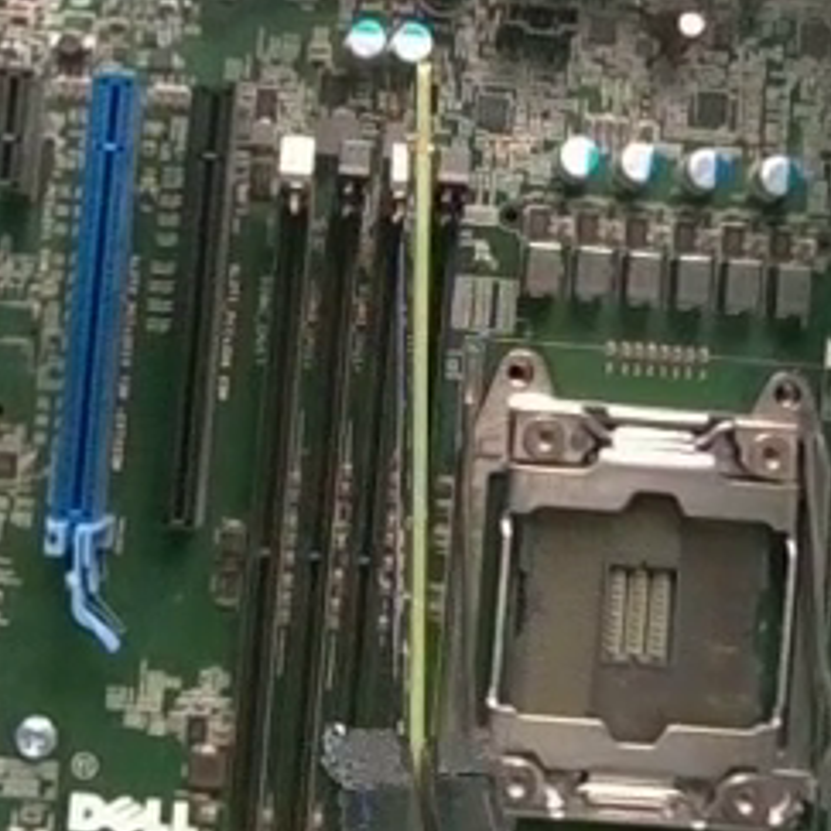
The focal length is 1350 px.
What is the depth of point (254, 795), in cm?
27.4
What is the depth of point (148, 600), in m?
0.279
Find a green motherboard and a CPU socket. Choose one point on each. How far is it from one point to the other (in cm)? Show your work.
Green motherboard: at (689, 124), depth ≈ 28.6 cm
CPU socket: at (644, 603), depth ≈ 27.8 cm
Gap across the image ≈ 10.0 cm
Depth gap = 28.6 - 27.8 = 0.8 cm
Total distance = √(gap across the image² + depth gap²) = √(10.0² + 0.8²) = 10.0 cm
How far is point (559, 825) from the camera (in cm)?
27.8
